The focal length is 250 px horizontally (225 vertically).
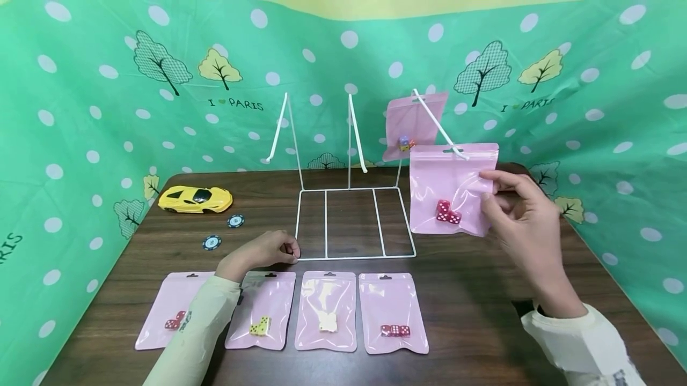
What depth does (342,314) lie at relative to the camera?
1.456 ft

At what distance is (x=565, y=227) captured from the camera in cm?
55.9

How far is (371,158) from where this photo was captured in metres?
0.670

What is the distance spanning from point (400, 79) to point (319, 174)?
0.345 metres

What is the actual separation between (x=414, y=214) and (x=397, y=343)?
0.782ft

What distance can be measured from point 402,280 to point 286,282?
22.6 cm

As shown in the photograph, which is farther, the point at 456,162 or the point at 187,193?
the point at 187,193

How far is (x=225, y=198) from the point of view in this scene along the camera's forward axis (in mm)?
622

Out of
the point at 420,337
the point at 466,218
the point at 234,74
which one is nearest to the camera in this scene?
the point at 466,218

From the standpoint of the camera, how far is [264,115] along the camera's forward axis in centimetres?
54.3

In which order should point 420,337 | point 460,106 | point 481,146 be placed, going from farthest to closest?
1. point 460,106
2. point 420,337
3. point 481,146

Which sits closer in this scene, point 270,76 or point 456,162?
point 456,162

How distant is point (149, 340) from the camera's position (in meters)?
0.424

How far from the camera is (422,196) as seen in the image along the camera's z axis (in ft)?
1.172

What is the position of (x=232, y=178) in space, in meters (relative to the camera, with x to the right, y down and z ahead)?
(-0.288, -0.049, 0.709)

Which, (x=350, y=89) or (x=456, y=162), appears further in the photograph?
(x=350, y=89)

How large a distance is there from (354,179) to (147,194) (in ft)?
1.769

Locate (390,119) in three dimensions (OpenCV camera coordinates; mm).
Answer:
(97, -146, 440)

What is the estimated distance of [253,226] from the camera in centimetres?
59.1

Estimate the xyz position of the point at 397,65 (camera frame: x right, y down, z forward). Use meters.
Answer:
(0.105, -0.237, 0.416)

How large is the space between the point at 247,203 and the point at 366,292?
1.217 feet

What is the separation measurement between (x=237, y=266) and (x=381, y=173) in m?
0.466

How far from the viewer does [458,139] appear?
1.896ft
